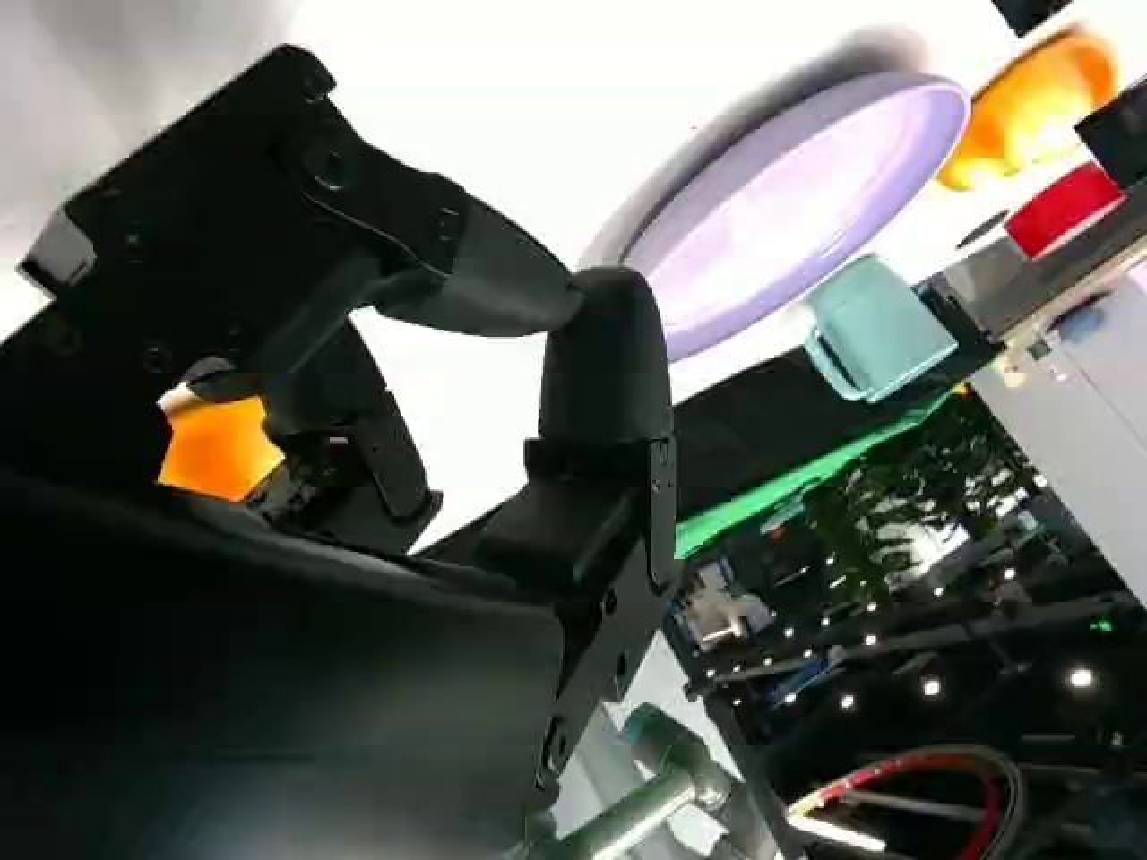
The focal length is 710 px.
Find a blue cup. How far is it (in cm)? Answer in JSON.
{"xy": [879, 343], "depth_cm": 52.4}
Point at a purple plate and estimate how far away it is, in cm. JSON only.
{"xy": [789, 199], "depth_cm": 34.3}
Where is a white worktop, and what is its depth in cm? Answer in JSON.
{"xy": [540, 108], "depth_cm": 20.3}
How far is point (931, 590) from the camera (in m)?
4.46
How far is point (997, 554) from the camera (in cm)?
426.2
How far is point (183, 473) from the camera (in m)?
0.23
